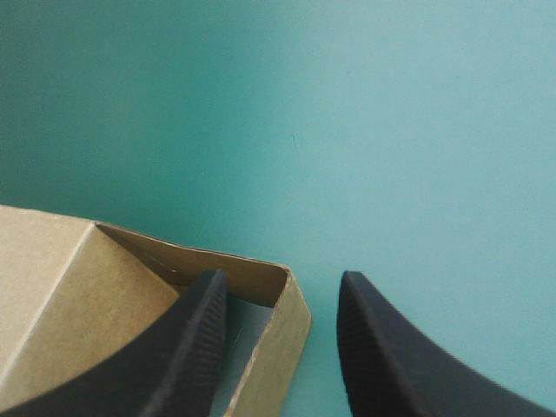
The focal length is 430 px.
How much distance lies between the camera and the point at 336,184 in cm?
39.9

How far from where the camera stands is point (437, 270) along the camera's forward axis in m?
0.365

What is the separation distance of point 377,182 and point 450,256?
0.291 feet

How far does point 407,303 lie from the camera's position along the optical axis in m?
0.361

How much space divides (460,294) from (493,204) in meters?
0.083

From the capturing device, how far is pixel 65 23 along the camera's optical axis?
1.633 feet

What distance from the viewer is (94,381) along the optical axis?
68 millimetres

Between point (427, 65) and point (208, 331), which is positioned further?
point (427, 65)

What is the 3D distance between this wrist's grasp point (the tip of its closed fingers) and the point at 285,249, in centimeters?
26.7

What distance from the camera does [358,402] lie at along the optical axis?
0.099 meters

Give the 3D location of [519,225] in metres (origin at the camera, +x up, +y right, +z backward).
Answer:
(-0.031, 0.204, -0.365)

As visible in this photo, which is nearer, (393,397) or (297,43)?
(393,397)

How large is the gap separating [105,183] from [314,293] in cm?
23.3

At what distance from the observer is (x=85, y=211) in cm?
42.7

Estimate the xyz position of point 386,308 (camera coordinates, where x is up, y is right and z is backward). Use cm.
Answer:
(-2.7, 2.5, -9.7)

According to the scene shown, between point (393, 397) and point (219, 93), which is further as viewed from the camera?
point (219, 93)

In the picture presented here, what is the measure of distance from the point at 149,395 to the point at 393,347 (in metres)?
0.044

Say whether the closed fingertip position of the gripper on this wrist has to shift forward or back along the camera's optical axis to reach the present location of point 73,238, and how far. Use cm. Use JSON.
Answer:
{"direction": "forward", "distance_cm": 9.1}

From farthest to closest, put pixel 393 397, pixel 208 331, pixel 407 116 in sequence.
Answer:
pixel 407 116 → pixel 208 331 → pixel 393 397

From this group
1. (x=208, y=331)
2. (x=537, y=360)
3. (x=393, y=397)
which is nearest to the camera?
(x=393, y=397)

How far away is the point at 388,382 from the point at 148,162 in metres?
0.392

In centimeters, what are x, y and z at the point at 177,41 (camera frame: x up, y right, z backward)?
(16.0, -10.8, -46.9)

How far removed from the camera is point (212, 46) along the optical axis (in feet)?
1.514

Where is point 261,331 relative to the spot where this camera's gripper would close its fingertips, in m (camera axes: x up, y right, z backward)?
(-0.092, -0.015, -0.250)

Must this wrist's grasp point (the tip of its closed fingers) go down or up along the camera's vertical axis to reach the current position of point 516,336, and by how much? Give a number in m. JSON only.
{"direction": "down", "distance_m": 0.085}

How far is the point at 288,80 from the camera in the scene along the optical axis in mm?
437

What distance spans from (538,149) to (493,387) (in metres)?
0.373
